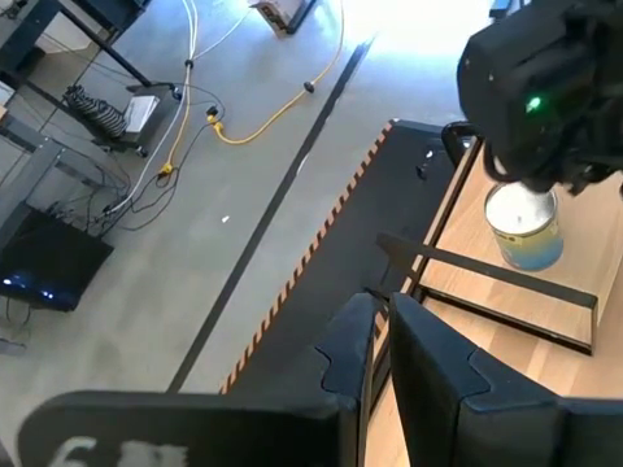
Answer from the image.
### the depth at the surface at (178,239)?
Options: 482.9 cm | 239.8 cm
239.8 cm

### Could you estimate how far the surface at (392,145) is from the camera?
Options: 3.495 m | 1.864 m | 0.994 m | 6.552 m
1.864 m

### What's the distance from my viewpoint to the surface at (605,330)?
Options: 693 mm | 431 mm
431 mm

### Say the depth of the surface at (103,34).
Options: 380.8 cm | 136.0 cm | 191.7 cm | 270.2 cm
380.8 cm

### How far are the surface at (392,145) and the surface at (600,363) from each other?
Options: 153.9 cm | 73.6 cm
153.9 cm

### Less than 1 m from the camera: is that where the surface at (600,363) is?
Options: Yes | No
Yes

